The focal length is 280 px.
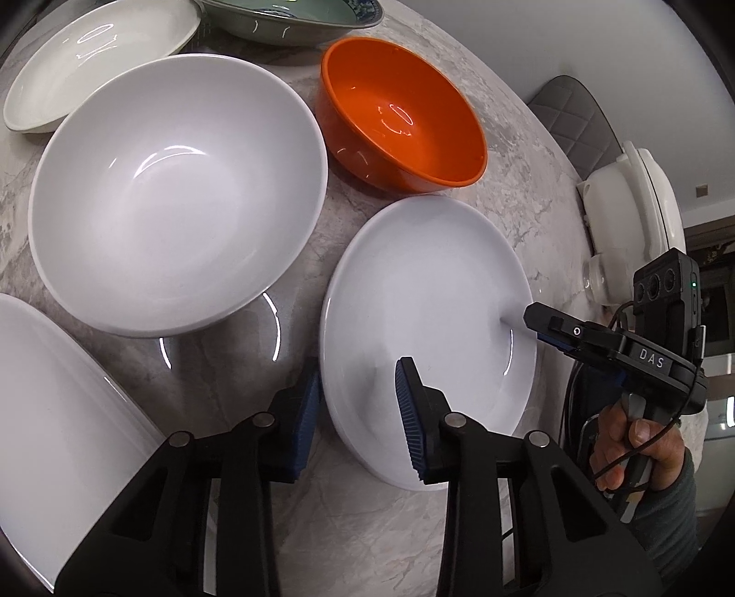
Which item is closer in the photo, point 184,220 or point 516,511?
point 516,511

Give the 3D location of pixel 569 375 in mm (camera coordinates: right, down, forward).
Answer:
(260, 99, 273)

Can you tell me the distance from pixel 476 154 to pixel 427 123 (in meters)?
0.043

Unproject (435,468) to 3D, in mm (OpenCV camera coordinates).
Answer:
(20, 45, 63)

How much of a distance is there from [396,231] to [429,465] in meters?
0.111

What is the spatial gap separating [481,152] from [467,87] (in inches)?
7.80

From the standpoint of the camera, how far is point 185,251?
0.352 ft

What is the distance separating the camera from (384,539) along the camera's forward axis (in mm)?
133

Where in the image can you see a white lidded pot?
(633, 215)

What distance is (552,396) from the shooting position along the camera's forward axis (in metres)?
0.245

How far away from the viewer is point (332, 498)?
12.4 centimetres

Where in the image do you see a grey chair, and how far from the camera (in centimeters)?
(570,115), 54.2 centimeters

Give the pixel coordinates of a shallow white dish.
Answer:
(92,60)

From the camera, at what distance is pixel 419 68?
5.41 inches

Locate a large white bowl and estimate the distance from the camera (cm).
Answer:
(179, 193), 10.7 cm

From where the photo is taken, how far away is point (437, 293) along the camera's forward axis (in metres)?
0.167

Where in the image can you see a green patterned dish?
[294, 18]

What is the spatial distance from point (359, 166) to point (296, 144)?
3.1 centimetres

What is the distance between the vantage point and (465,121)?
0.490 ft

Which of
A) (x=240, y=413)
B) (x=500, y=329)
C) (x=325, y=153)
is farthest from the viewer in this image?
(x=500, y=329)

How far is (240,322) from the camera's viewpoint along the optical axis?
0.117 metres

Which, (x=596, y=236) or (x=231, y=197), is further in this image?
(x=596, y=236)

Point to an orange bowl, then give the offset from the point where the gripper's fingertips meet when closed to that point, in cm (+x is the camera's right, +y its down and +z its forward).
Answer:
(404, 115), offset (3.1, -15.6, 3.2)
